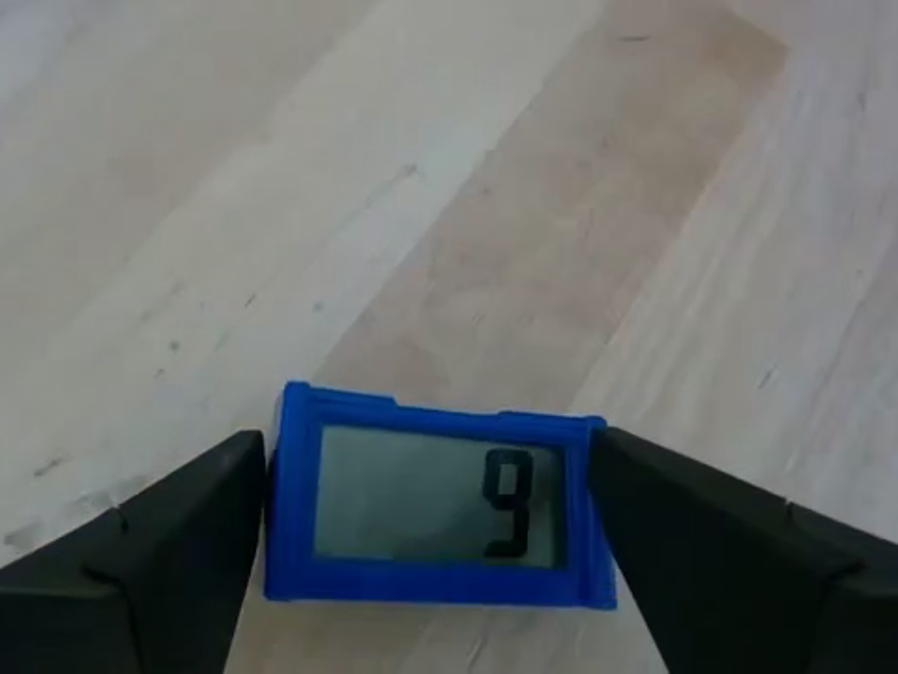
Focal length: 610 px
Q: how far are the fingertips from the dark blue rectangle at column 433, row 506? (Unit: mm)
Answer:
10 mm
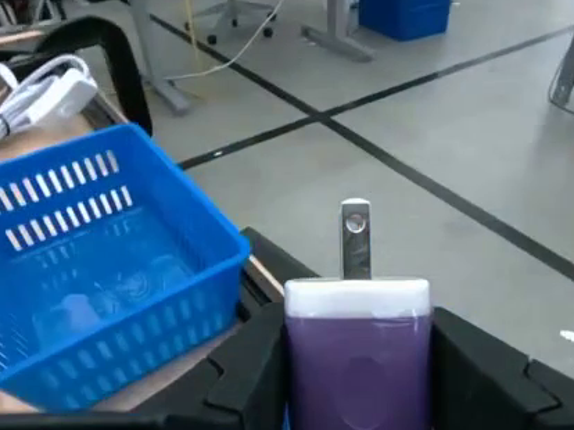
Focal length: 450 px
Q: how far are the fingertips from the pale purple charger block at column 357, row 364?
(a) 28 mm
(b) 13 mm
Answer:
(a)
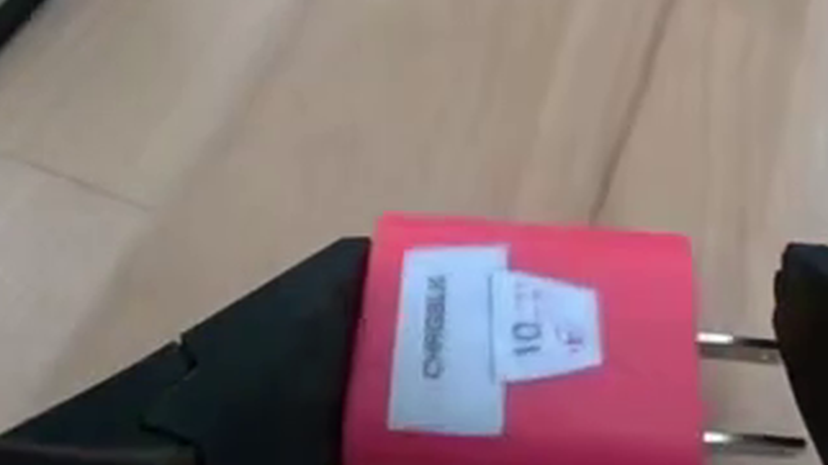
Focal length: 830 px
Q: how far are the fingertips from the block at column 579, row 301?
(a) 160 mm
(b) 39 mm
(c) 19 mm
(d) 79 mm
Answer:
(c)
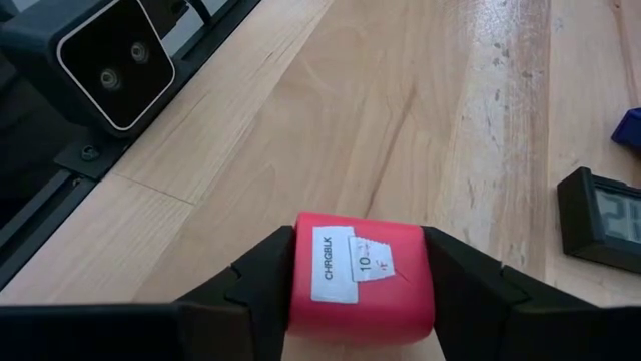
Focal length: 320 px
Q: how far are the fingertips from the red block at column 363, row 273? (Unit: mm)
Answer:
26 mm
